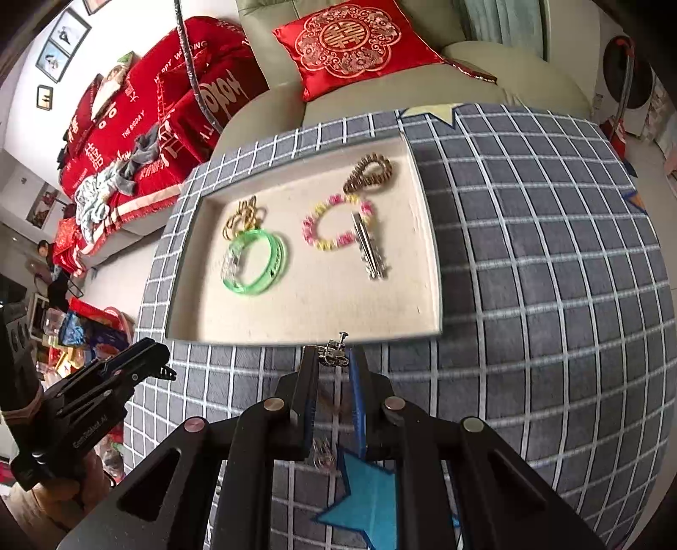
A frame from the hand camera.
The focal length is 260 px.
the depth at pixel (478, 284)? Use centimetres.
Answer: 19.2 cm.
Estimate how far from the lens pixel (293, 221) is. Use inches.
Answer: 11.1 in.
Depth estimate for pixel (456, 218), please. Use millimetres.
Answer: 218 mm.
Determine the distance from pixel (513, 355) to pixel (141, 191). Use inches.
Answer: 54.8 in.
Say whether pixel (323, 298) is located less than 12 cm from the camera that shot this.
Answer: No.
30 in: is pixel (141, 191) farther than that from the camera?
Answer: Yes.
